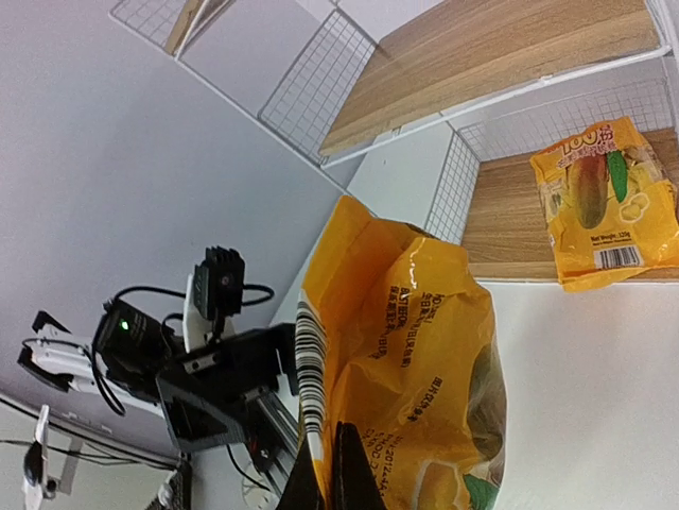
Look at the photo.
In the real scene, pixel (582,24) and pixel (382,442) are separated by 22.2 cm, point to point.
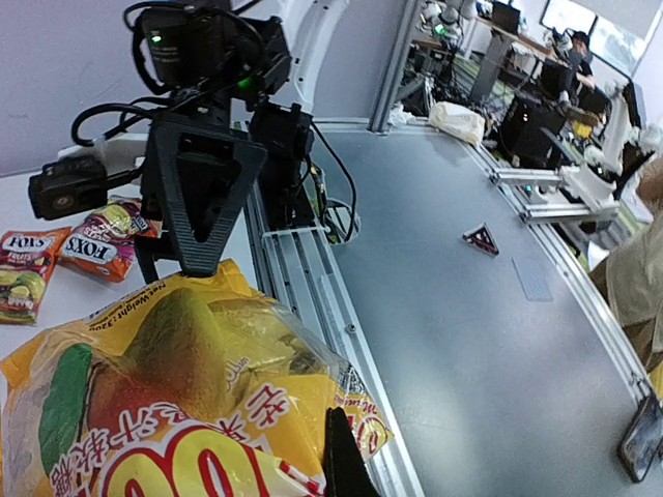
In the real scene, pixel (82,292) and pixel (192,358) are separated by 41.4 cm, point to point.
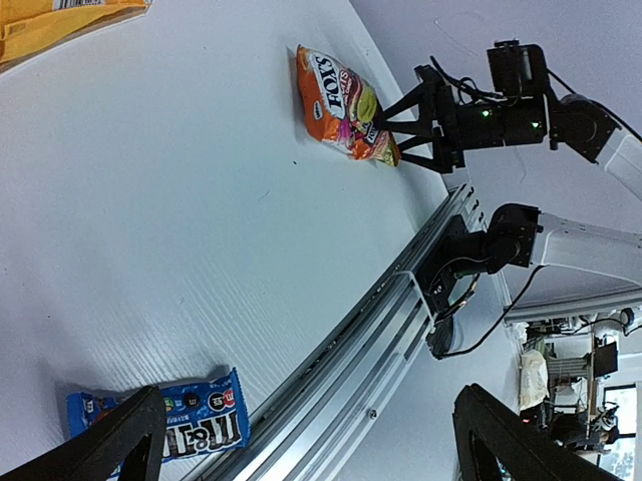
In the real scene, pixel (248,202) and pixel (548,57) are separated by 52.7 cm, point to point.
